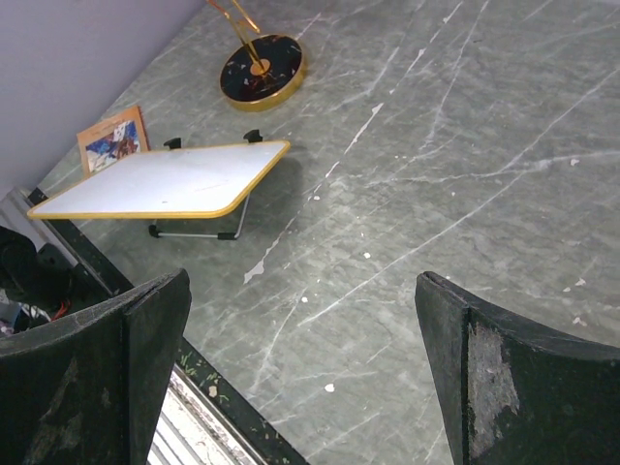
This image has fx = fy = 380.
how far is pixel [154, 331] from the whiteboard at [165, 184] in real life
Reply in plain English. -> It comes to 401 millimetres.
Please determine how far apart pixel [315, 143] and pixel [65, 287] are. Reply in plain English. -> The distance is about 428 millimetres.
Order pixel [65, 287] and pixel [250, 390] by distance to the camera: which is closest? Reply in plain English. -> Pixel [250, 390] is nearer the lens.
Tell me the distance between the camera and the whiteboard at [165, 184]. Reply in plain English. -> Its depth is about 477 millimetres.
Estimate how far from the lens pixel [315, 143] is. Reply in plain English. -> It's about 562 millimetres away.
From where this photo was taken, how far away is pixel [493, 380]? Reply in plain English. -> The depth is 87 millimetres.
How far away from the viewer does pixel [154, 331] sit? Reply in plain English. -> Pixel [154, 331] sits about 113 millimetres away.
Judging by depth only, is pixel [45, 152] nearer to the viewer than pixel [338, 375]? -> nope
